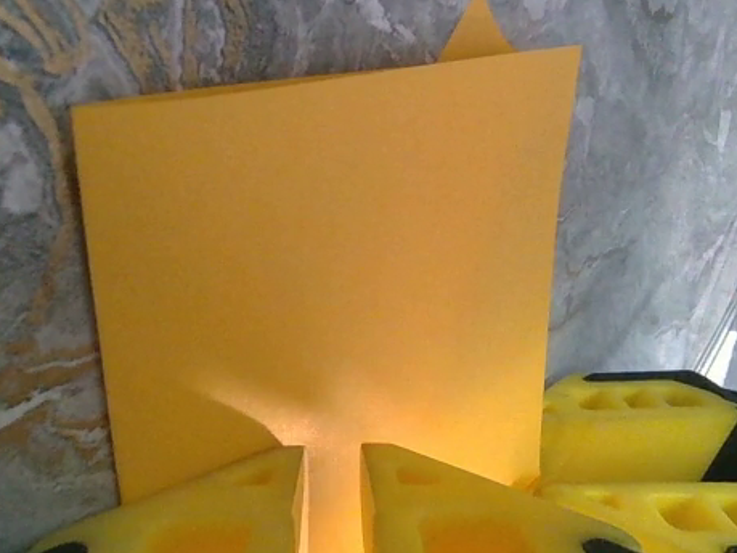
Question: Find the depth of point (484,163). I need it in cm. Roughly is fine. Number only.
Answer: 11

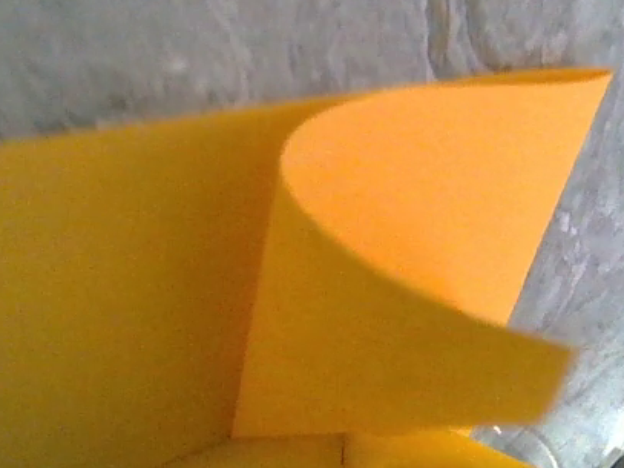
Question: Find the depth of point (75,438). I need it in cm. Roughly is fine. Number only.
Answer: 7

